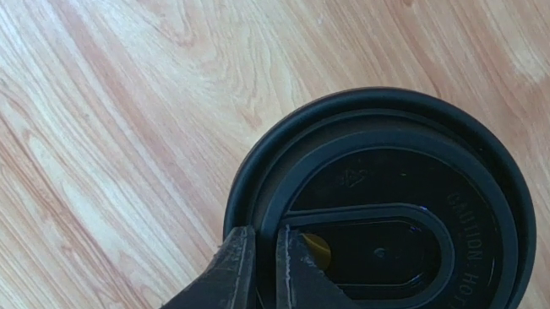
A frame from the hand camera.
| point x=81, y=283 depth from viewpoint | 0.280 meters |
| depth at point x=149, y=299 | 0.282 meters |
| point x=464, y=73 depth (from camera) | 0.259 meters |
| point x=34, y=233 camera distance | 0.274 meters |
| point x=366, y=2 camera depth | 0.252 meters |
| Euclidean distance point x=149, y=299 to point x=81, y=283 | 0.037 meters |
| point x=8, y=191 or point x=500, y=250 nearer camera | point x=500, y=250 |
